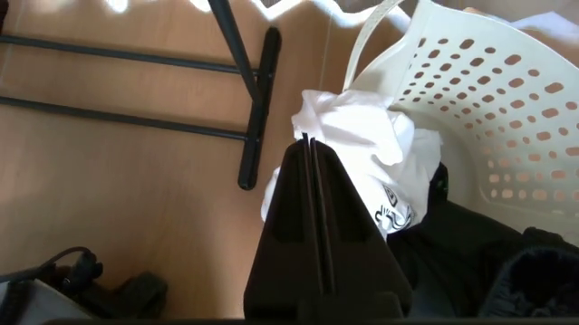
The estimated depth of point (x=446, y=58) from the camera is twenty inches.
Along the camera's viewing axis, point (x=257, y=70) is twenty-eight inches out.
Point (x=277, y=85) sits twenty-nine inches from the camera.
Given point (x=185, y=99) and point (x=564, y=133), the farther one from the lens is point (x=185, y=99).
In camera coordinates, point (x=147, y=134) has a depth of twenty-nine inches.
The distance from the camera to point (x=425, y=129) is twenty-six inches.
